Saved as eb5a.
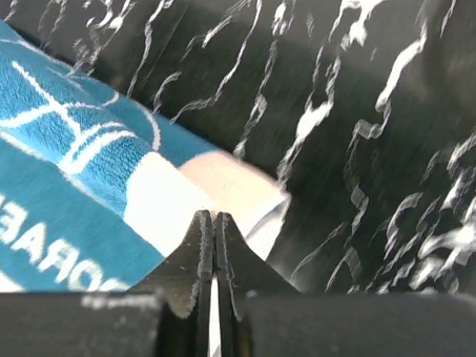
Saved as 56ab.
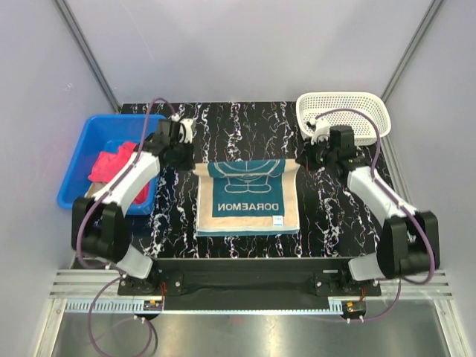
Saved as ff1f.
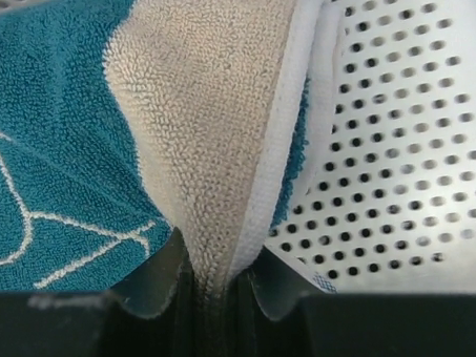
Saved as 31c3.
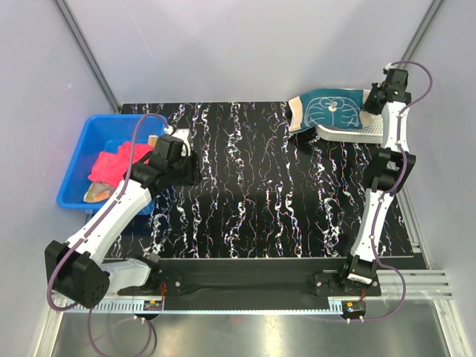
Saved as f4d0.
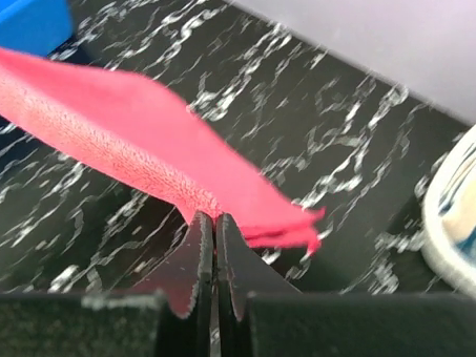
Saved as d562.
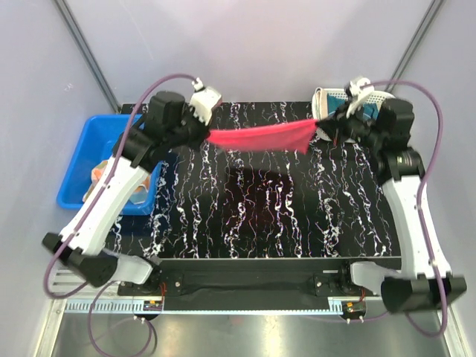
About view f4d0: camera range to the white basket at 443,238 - 43 cm
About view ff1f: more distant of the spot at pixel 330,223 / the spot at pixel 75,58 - the spot at pixel 330,223
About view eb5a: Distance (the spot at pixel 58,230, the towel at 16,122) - 15 cm
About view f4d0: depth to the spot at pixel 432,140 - 59 cm
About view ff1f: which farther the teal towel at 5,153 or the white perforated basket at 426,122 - the white perforated basket
